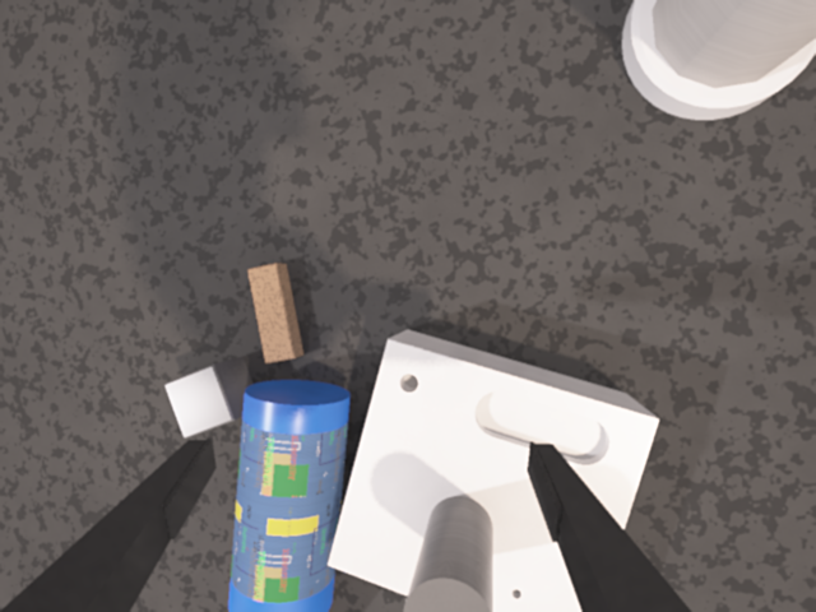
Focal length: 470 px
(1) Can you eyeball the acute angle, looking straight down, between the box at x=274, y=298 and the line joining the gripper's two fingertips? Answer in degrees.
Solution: roughly 78°
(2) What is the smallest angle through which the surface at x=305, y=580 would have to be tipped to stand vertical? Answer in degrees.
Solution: roughly 45°
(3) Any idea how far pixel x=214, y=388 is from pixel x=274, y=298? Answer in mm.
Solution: roughly 62 mm
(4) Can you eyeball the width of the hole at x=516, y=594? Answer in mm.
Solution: roughly 5 mm
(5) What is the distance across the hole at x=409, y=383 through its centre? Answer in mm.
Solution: roughly 10 mm
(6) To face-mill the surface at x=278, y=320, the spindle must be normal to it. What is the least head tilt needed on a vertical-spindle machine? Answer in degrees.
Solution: roughly 1°
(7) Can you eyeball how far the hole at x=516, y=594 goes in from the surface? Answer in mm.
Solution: roughly 4 mm
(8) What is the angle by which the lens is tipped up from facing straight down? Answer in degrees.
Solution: roughly 10°
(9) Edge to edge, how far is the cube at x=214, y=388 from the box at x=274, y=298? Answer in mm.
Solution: roughly 20 mm
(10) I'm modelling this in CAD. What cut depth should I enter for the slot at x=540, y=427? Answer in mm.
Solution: roughly 8 mm
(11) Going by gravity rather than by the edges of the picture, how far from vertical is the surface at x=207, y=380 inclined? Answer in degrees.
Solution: roughly 90°
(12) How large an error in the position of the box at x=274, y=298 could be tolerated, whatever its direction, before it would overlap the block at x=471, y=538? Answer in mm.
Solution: roughly 60 mm
